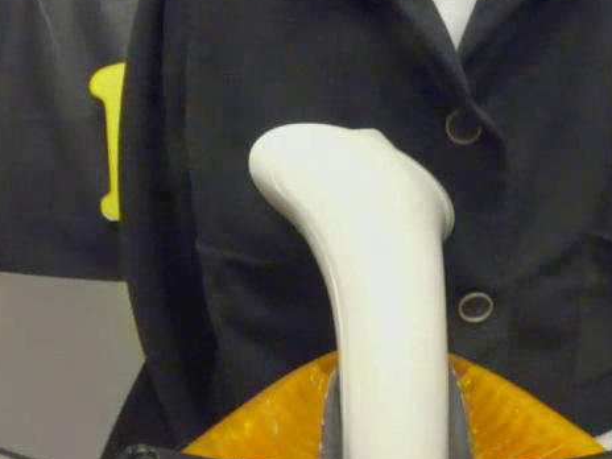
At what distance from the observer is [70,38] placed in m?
0.638

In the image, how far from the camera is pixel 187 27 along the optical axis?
233mm

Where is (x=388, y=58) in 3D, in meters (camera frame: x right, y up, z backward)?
(0.044, 0.112, -0.222)

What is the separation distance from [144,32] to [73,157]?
1.896 feet

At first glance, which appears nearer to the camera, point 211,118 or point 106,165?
point 211,118

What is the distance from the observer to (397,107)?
226 mm

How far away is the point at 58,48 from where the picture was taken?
639 mm

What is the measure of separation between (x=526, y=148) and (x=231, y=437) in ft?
0.808

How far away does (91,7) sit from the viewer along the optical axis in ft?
2.041

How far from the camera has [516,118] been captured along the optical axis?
236mm

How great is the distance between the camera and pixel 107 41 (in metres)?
0.648

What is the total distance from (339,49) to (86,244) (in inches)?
28.01

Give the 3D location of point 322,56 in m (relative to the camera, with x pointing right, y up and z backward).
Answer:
(0.006, 0.114, -0.227)

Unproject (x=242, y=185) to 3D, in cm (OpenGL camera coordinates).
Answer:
(-3.7, 2.8, -23.8)

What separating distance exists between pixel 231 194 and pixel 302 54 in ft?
0.330

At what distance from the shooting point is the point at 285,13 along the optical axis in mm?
224

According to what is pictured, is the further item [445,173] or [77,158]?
[77,158]

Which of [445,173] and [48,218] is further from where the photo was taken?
[48,218]

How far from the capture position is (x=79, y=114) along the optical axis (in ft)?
2.241

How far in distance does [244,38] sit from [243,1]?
0.029m

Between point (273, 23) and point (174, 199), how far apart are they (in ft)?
0.450
